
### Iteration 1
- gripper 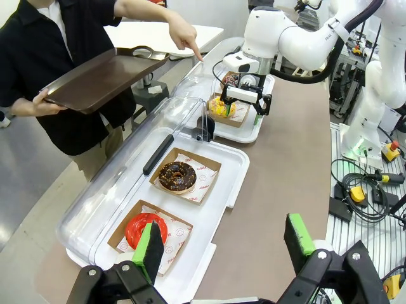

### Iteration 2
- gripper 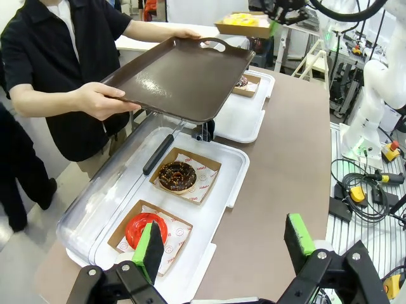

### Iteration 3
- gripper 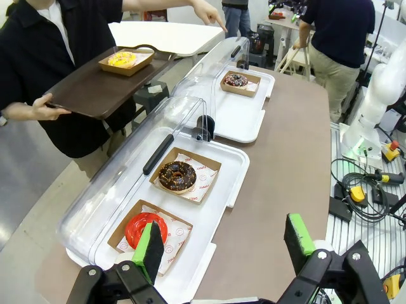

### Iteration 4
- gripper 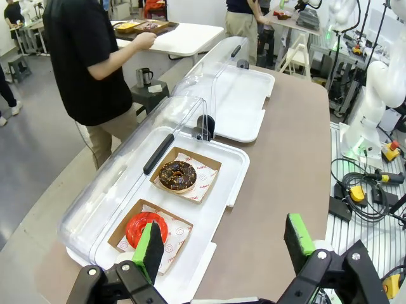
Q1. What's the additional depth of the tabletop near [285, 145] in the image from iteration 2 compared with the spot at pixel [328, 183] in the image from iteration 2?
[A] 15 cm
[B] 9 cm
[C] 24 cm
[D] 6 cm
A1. [B]

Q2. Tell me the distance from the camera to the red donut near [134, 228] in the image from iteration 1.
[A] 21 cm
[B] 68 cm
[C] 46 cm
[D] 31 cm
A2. [C]

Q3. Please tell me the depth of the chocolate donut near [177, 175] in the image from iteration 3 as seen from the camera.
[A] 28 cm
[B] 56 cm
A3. [B]

